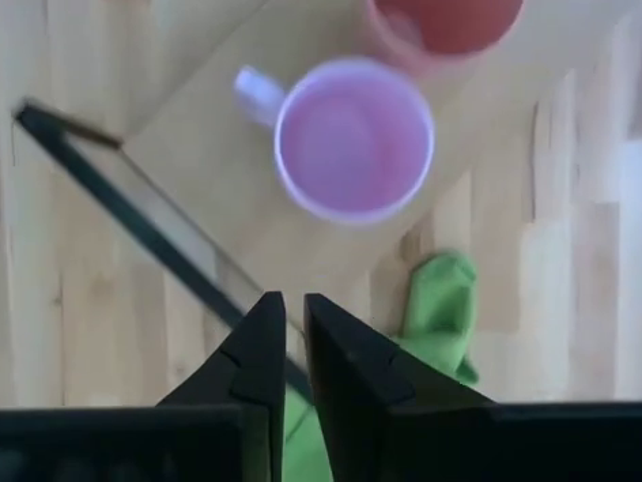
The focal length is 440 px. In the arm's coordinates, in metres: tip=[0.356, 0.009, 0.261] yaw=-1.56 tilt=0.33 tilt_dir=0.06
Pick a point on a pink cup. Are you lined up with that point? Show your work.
Pink cup: pixel (350, 121)
Where the gripper would land: (282, 251)
Offset right in the picture ≈ 0.050 m
Offset up in the picture ≈ 0.096 m
Picture right, in the arm's axes = (cos(yaw), sin(yaw)) = (cos(-1.56), sin(-1.56)) = (0.011, -1.000)
Picture up, in the arm's axes = (-sin(yaw), cos(yaw)) = (1.000, 0.011)
Move = offset right × picture right + offset up × picture up = 0.050 × (0.011, -1.000) + 0.096 × (1.000, 0.011) = (0.097, -0.049) m
Goal = tip + move = (0.356, 0.009) + (0.097, -0.049) = (0.453, -0.040) m
Length of the move = √(0.097² + (-0.049)²) = 0.109 m
Lined up (within 0.02 m)? 0.109 ≥ 0.02, so no
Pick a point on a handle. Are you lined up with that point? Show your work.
Handle: pixel (259, 91)
Where the gripper would land: (282, 251)
Offset right in the picture ≈ -0.016 m
Offset up in the picture ≈ 0.096 m
Picture right, in the arm's axes = (cos(yaw), sin(yaw)) = (cos(-1.56), sin(-1.56)) = (0.011, -1.000)
Picture up, in the arm's axes = (-sin(yaw), cos(yaw)) = (1.000, 0.011)
Move = offset right × picture right + offset up × picture up = -0.016 × (0.011, -1.000) + 0.096 × (1.000, 0.011) = (0.096, 0.017) m
Goal = tip + move = (0.356, 0.009) + (0.096, 0.017) = (0.452, 0.026) m
Length of the move = √(0.096² + 0.017²) = 0.097 m
Lined up (within 0.02 m)? 0.097 ≥ 0.02, so no
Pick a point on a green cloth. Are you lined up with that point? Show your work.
Green cloth: pixel (441, 309)
Where the gripper would land: (282, 251)
Offset right in the picture ≈ 0.132 m
Offset up in the picture ≈ -0.051 m
Picture right, in the arm's axes = (cos(yaw), sin(yaw)) = (cos(-1.56), sin(-1.56)) = (0.011, -1.000)
Picture up, in the arm's axes = (-sin(yaw), cos(yaw)) = (1.000, 0.011)
Move = offset right × picture right + offset up × picture up = 0.132 × (0.011, -1.000) + (-0.051) × (1.000, 0.011) = (-0.050, -0.133) m
Goal = tip + move = (0.356, 0.009) + (-0.050, -0.133) = (0.306, -0.124) m
Length of the move = √((-0.050)² + (-0.133)²) = 0.142 m
Lined up (within 0.02 m)? 0.142 ≥ 0.02, so no
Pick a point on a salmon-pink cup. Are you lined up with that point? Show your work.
Salmon-pink cup: pixel (431, 27)
Where the gripper would land: (282, 251)
Offset right in the picture ≈ 0.103 m
Offset up in the picture ≈ 0.156 m
Picture right, in the arm's axes = (cos(yaw), sin(yaw)) = (cos(-1.56), sin(-1.56)) = (0.011, -1.000)
Picture up, in the arm's axes = (-sin(yaw), cos(yaw)) = (1.000, 0.011)
Move = offset right × picture right + offset up × picture up = 0.103 × (0.011, -1.000) + 0.156 × (1.000, 0.011) = (0.157, -0.101) m
Goal = tip + move = (0.356, 0.009) + (0.157, -0.101) = (0.513, -0.092) m
Length of the move = √(0.157² + (-0.101)²) = 0.187 m
Lined up (within 0.02 m)? 0.187 ≥ 0.02, so no
